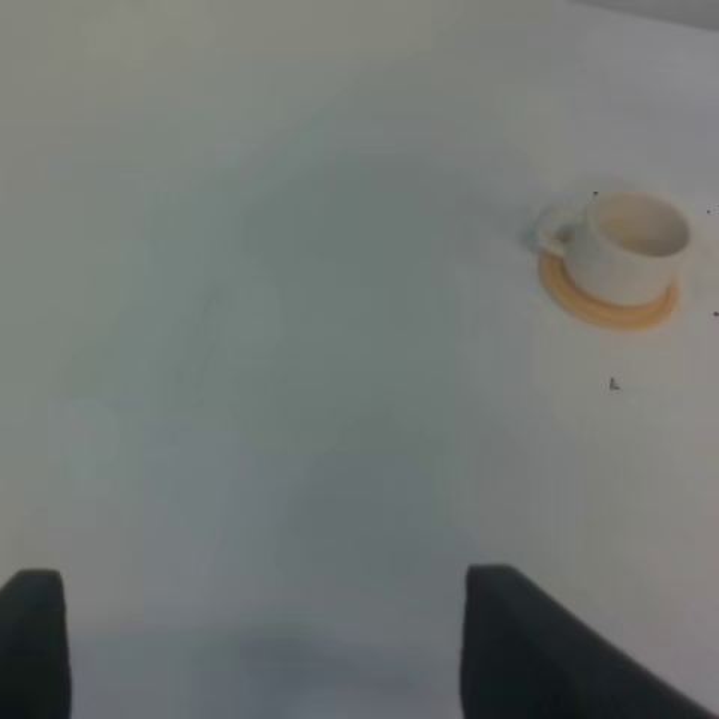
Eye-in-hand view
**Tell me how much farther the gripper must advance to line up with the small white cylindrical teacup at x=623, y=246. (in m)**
0.370 metres.

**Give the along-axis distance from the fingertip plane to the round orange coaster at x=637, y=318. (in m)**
Roughly 0.346 metres.

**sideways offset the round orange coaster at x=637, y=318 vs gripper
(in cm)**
Probably 20.2 centimetres to the right.

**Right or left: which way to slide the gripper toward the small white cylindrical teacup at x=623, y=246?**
Right.

